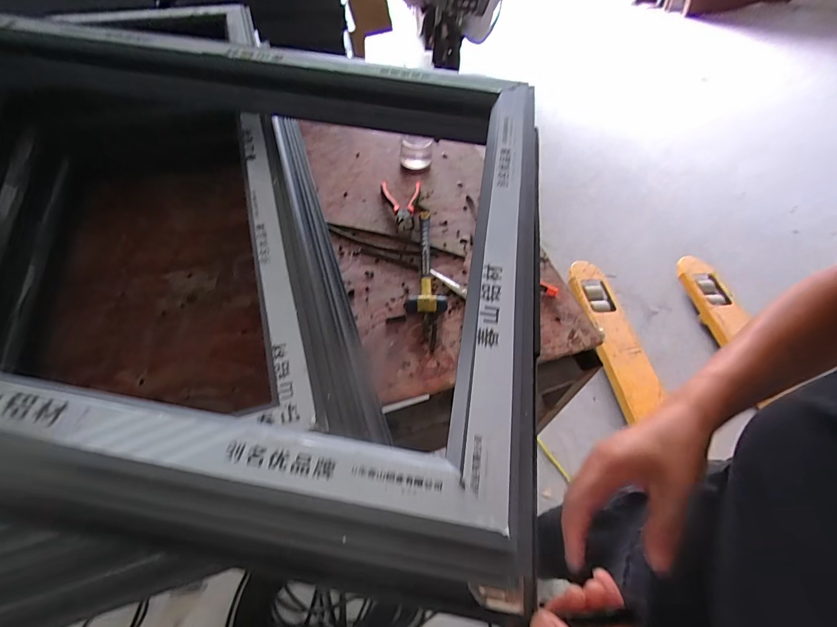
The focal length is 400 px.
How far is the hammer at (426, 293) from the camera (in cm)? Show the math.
Edges: (427, 212), (409, 313)
Actual size across the line of sight ≈ 21.2 cm
Apparent size = √((427 − 409)² + (313 − 212)²) = 103 px
Depth = focal length × actual size / apparent size = 400 × 21.2 / 103 = 82.3 cm
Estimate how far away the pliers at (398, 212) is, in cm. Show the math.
Edges: (382, 181), (412, 229)
Actual size across the line of sight ≈ 13.0 cm
Apparent size = √((412 − 382)² + (229 − 181)²) = 57 px
Depth = focal length × actual size / apparent size = 400 × 13.0 / 57 = 91.2 cm
